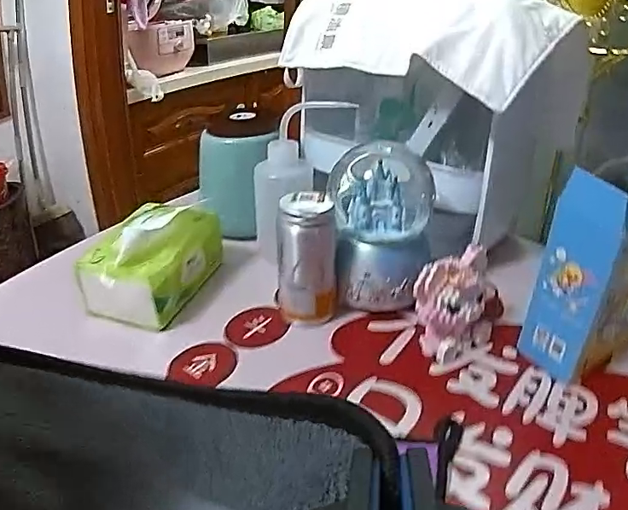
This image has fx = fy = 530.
Input: How far apart, point to point, are the spot at 531,14 and the spot at 177,142? Give it in cm. Format: JSON
Output: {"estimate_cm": 128}
Input: Does the spot at 374,103 lie farther from the camera than the spot at 526,78? Format: JSON
Output: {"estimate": true}
Input: Estimate the distance that separates the spot at 278,82 and the spot at 493,66. Give it in cm. Format: JSON
Output: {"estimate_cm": 147}
Input: I want to know how far the spot at 531,14 is from the camera. Give it in cm. Format: JSON
Output: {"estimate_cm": 43}
